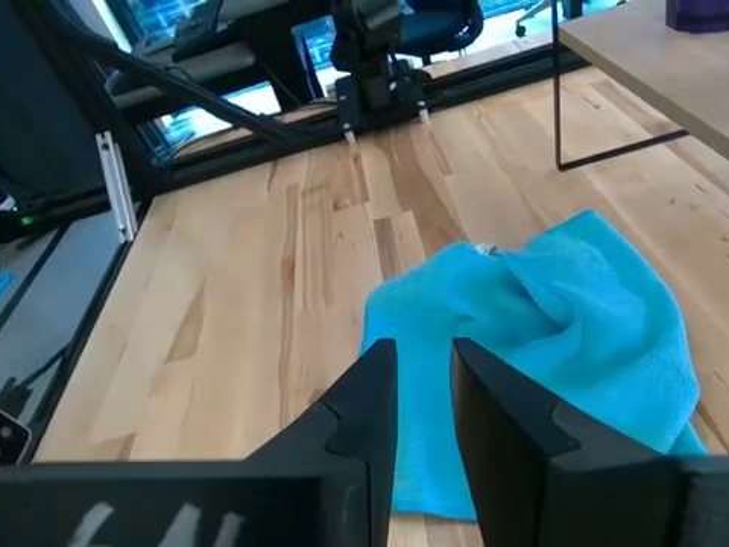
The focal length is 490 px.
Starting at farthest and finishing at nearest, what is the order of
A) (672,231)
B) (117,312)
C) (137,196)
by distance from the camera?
(137,196) > (117,312) > (672,231)

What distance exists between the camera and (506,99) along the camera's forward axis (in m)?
0.656

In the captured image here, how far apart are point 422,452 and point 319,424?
272 millimetres

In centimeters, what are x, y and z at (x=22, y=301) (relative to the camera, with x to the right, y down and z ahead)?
(-155.0, 12.8, 226.8)

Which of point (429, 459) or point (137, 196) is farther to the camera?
point (137, 196)

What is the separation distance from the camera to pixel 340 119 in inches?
27.07

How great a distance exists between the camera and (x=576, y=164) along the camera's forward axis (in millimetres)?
503

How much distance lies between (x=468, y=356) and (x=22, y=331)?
246.2 centimetres

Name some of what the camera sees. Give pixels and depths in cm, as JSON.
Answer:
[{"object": "light blue cloth", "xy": [556, 350], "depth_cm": 31.1}]

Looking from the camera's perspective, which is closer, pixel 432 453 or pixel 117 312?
pixel 432 453

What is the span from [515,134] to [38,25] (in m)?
0.574

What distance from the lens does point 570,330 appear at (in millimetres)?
311

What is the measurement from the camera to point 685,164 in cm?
45.4

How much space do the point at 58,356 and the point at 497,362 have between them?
527 mm

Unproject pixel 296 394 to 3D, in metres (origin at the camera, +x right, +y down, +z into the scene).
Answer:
(-0.052, 0.094, 0.386)

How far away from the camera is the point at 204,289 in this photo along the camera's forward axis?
0.525 metres

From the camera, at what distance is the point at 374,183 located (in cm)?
59.0

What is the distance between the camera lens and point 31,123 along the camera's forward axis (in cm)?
245.6
